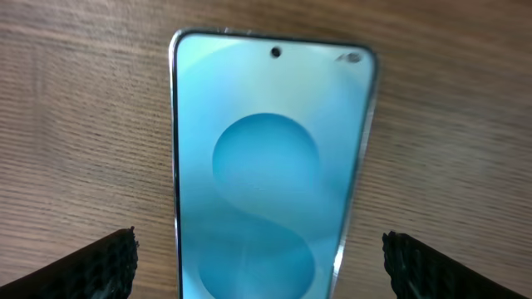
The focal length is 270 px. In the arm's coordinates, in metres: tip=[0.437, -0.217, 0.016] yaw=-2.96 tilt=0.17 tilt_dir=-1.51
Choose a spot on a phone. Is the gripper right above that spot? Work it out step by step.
Phone: at (270, 158)
Spot straight below the gripper: (263, 222)
Gap right in the image ≈ 0.002 m
Gap up in the image ≈ 0.028 m
Image right, in the arm's axes = (cos(yaw), sin(yaw)) = (cos(-2.96), sin(-2.96)) = (-0.984, -0.181)
Image up, in the arm's axes = (-sin(yaw), cos(yaw)) = (0.181, -0.984)
Move = gap right · image right + gap up · image up = 0.002 · (-0.984, -0.181) + 0.028 · (0.181, -0.984) = (0.003, -0.028) m
Target = tip + move = (0.437, -0.217) + (0.003, -0.028) = (0.440, -0.245) m
Length of the move = √(0.003² + (-0.028)²) = 0.028 m
Lined up (within 0.02 m)? 0.028 ≥ 0.02, so no
